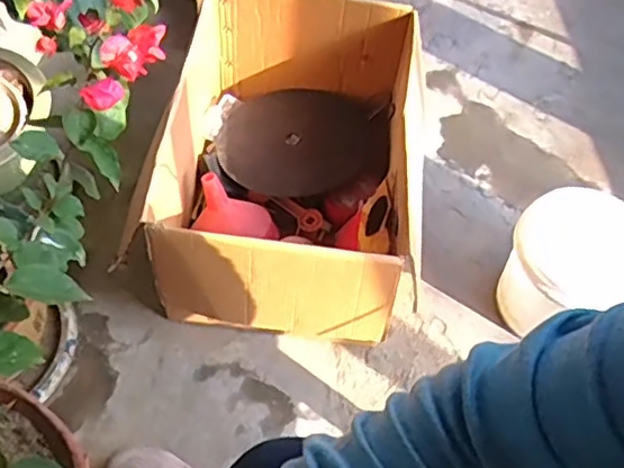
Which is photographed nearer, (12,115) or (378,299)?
(378,299)

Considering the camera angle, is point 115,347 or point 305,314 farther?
point 115,347

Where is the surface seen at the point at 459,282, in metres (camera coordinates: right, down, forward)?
(0.252, 0.084, 1.170)

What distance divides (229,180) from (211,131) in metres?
0.135

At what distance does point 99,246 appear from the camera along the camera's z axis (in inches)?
47.04

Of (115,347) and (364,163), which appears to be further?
(364,163)

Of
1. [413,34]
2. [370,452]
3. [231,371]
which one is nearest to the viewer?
[370,452]

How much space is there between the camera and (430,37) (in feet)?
5.065

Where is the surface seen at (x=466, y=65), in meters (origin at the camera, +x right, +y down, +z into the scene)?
(0.344, -0.376, 1.518)

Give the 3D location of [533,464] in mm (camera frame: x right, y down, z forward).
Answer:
(98, 102, 306)

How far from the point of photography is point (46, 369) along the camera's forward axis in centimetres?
106.2

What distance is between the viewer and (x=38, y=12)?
76.7cm

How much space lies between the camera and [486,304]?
1.167 m

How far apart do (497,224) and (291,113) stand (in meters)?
0.428

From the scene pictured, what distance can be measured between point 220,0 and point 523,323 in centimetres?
75.0

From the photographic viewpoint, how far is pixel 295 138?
1.241 m

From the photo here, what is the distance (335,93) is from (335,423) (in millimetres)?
630

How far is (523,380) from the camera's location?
311 millimetres

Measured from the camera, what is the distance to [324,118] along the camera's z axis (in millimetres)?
1250

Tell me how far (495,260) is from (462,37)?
615mm

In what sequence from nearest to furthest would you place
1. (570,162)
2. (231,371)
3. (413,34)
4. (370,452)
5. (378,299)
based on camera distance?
(370,452) < (378,299) < (231,371) < (413,34) < (570,162)

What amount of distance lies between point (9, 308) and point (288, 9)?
0.778 meters

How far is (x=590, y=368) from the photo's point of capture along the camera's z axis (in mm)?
284
